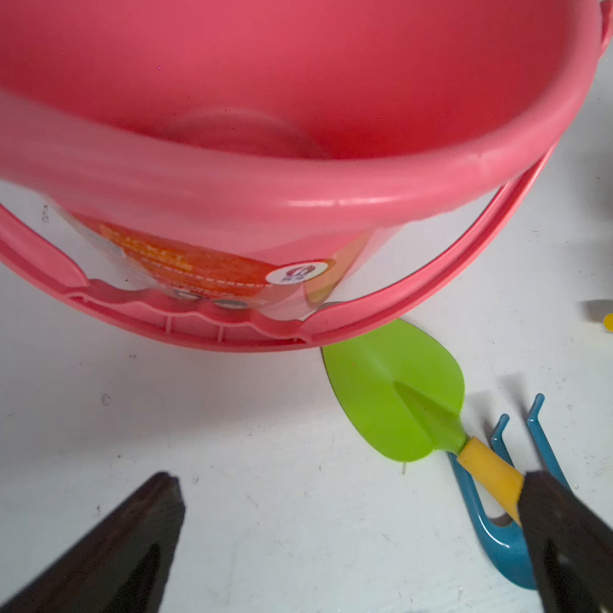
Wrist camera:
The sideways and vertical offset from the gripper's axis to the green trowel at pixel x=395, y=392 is 27 millimetres to the right and 77 millimetres down.
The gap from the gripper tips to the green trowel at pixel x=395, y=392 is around 141 millimetres.
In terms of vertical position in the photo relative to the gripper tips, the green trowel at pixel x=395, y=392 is further up.
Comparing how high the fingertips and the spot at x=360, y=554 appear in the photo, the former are higher.
